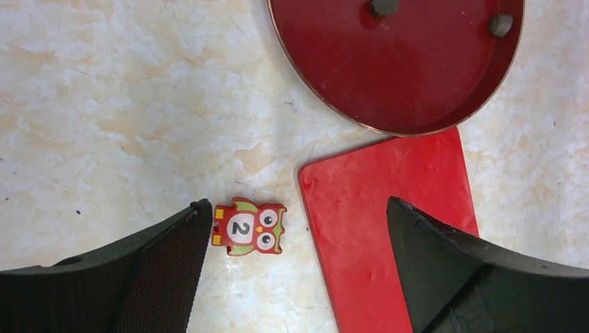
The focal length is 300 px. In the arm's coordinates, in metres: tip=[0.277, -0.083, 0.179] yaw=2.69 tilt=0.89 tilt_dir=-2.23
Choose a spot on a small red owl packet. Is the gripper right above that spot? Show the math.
Small red owl packet: pixel (249, 227)
Going straight down, the gripper lands at: (259, 184)
Error right in the picture ≈ -0.011 m
Error up in the picture ≈ -0.041 m
Picture right, in the arm's axes = (cos(yaw), sin(yaw)) = (cos(2.69), sin(2.69)) = (-0.900, 0.436)
Picture up, in the arm's axes = (-sin(yaw), cos(yaw)) = (-0.436, -0.900)
Move = error right · picture right + error up · picture up = -0.011 · (-0.900, 0.436) + (-0.041) · (-0.436, -0.900) = (0.028, 0.032) m
Target = tip + move = (0.277, -0.083) + (0.028, 0.032) = (0.305, -0.051) m
Length of the move = √(0.028² + 0.032²) = 0.043 m
Lined up (within 0.02 m)? 0.043 ≥ 0.02, so no
